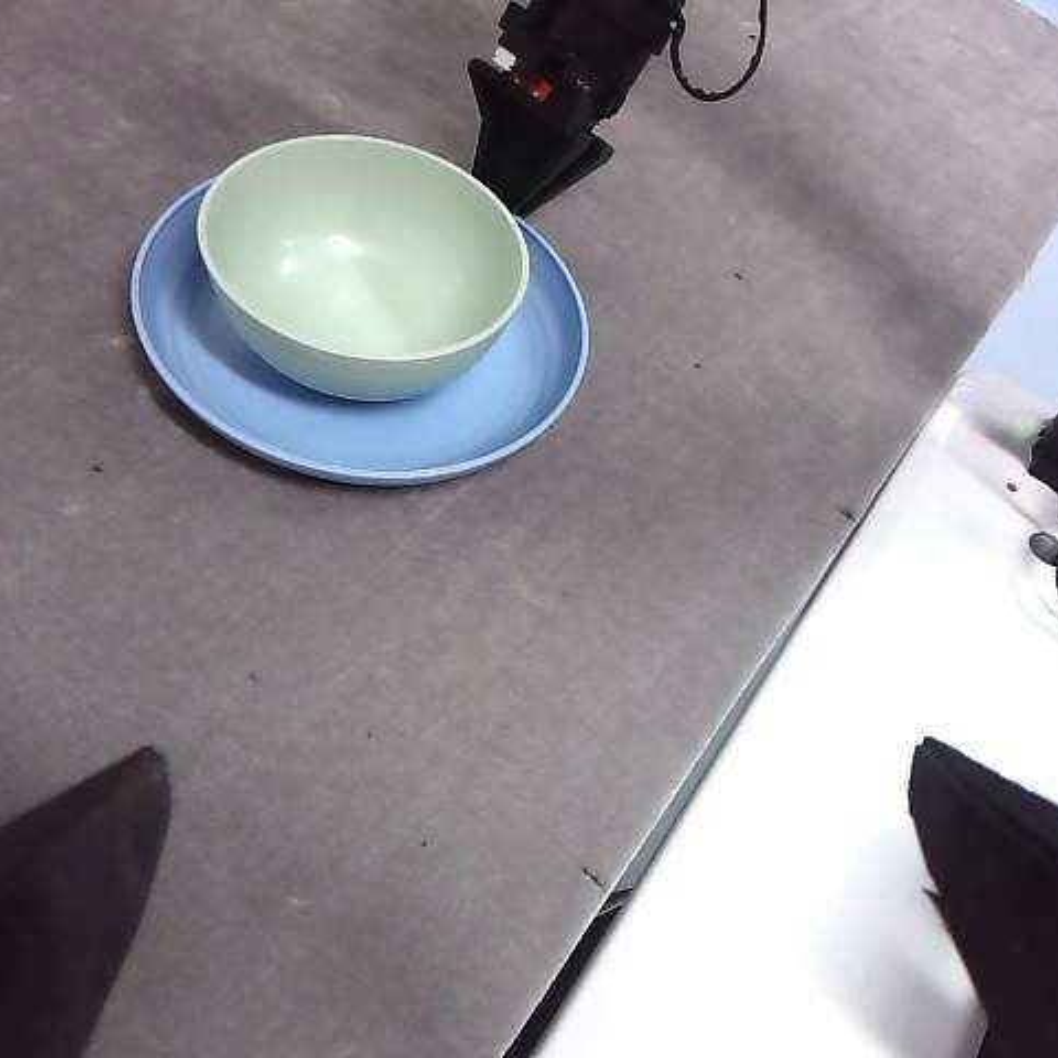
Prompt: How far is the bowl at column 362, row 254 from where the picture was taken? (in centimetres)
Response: 47.8 cm.

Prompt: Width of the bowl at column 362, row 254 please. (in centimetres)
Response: 13.3 cm.

